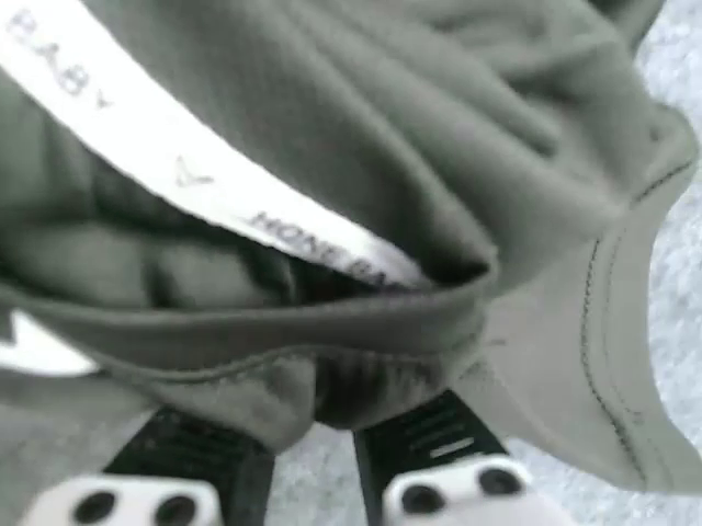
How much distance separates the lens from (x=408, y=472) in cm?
8.3

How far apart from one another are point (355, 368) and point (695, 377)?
0.385ft

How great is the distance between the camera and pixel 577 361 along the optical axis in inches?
5.71

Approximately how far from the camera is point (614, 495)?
0.17m

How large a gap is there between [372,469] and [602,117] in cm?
9.4

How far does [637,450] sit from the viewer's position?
0.15 meters

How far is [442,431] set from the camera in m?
0.09

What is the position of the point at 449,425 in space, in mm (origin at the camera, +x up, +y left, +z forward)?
(-31, -19, 92)

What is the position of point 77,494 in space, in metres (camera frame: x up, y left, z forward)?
(-0.035, 0.039, 0.073)

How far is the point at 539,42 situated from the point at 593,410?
105 mm

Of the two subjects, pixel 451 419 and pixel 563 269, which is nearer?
pixel 451 419

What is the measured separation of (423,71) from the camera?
0.10 metres

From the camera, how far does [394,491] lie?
0.07 m

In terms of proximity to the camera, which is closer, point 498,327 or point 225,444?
point 225,444

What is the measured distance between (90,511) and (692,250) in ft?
0.51

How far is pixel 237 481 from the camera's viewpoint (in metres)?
0.08

